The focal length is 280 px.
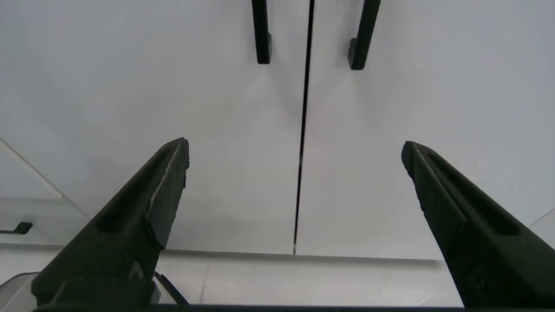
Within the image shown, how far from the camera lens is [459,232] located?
0.086 meters

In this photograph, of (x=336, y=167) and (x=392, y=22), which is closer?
(x=392, y=22)

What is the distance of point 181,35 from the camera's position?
0.795 ft

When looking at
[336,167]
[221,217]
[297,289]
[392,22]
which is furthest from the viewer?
[297,289]

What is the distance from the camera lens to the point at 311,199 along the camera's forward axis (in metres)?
0.437

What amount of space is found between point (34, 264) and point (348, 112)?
88.8 centimetres

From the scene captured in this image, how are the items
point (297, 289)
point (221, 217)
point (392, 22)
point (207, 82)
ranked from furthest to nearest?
point (297, 289)
point (221, 217)
point (207, 82)
point (392, 22)

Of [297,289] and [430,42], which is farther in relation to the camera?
[297,289]

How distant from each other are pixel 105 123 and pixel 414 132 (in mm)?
354

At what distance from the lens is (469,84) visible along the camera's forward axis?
266 mm

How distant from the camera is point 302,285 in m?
0.639

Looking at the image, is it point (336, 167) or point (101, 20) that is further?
point (336, 167)

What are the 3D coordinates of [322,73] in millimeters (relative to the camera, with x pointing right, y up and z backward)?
(44, 79, -268)

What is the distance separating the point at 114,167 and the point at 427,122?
0.404 meters

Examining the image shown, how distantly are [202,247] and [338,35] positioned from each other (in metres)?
0.510

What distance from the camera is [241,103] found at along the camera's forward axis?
30.0cm

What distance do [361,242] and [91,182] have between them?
47.3 cm

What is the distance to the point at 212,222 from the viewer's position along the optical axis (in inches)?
20.14

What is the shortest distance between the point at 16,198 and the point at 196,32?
469 millimetres

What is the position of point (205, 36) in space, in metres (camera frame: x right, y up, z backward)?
(-0.060, 0.104, -0.243)

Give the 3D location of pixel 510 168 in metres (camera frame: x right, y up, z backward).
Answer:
(0.294, -0.014, -0.352)

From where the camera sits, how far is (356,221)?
48.1 cm

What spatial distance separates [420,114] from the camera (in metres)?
0.298
